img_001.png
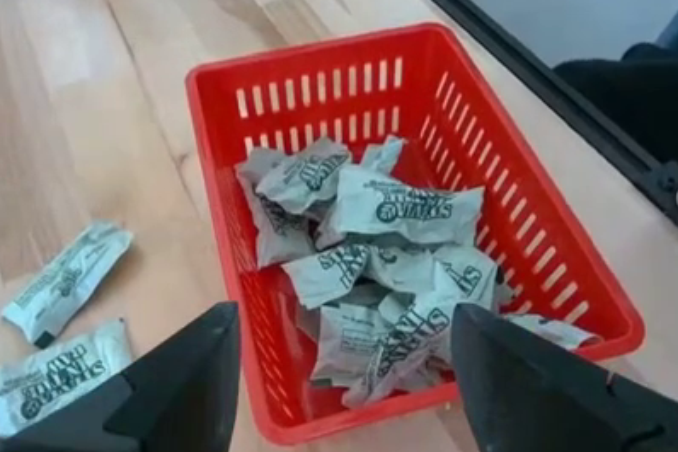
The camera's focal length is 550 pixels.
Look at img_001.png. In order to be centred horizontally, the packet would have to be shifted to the right.
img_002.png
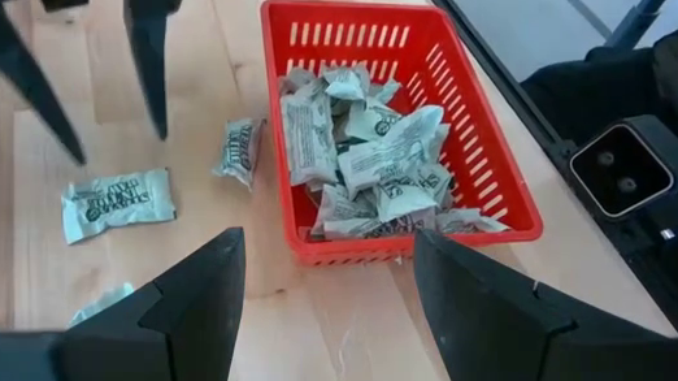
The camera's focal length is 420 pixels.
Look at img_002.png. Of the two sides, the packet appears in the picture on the left.
